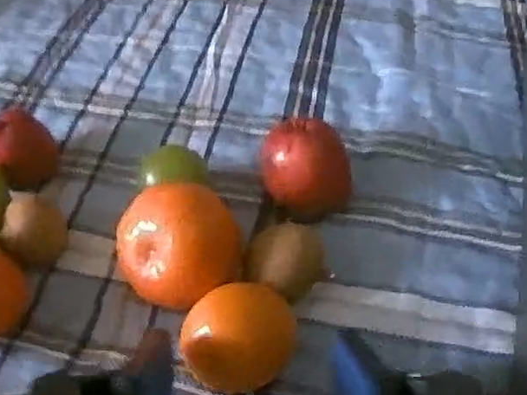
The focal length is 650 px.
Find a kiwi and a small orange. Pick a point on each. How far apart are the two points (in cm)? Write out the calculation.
Kiwi: at (285, 258), depth ≈ 19.5 cm
Small orange: at (175, 238), depth ≈ 18.6 cm
Difference across the image ≈ 3.3 cm
Depth difference = 19.5 - 18.6 = 0.9 cm
Total distance = √(difference across the image² + depth difference²) = √(3.3² + 0.9²) = 3.4 cm
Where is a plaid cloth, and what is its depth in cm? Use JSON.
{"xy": [151, 0], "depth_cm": 33.8}
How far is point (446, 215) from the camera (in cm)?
22.9
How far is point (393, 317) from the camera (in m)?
0.201
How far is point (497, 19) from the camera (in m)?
0.328
